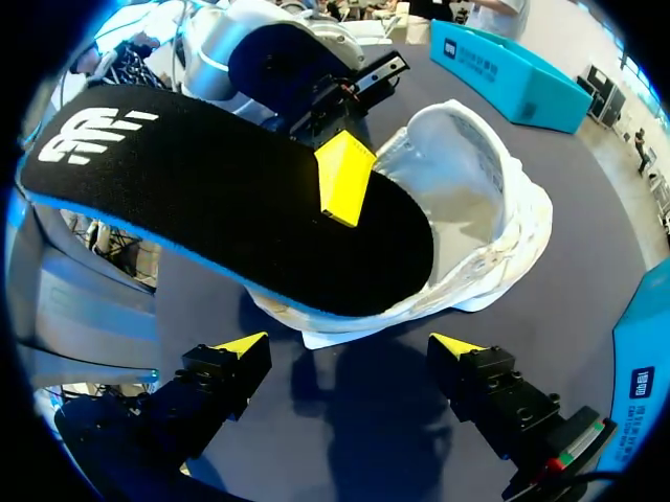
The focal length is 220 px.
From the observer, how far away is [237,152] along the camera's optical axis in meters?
0.062

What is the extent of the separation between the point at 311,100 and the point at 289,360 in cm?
21.0

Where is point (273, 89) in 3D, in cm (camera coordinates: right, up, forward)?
(-5.4, 11.8, 11.5)

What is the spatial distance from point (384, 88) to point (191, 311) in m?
0.294

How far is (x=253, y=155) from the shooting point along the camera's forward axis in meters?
0.066

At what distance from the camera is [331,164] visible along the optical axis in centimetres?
8.9

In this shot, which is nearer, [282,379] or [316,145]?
[316,145]

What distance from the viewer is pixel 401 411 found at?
0.154m

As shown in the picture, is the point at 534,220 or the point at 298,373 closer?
the point at 534,220

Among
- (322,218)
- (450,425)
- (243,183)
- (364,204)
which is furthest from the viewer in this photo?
(450,425)

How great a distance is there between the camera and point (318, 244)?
81 mm

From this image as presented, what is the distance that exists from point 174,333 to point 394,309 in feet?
0.885

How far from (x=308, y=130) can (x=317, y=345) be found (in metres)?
0.164

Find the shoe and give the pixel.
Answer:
(471, 200)

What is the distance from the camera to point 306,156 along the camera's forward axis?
0.283 ft

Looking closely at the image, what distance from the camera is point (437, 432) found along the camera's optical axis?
14.1cm

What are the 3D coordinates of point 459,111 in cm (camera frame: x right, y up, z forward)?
(4.6, 6.1, 6.9)

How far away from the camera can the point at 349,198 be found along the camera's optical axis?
93mm
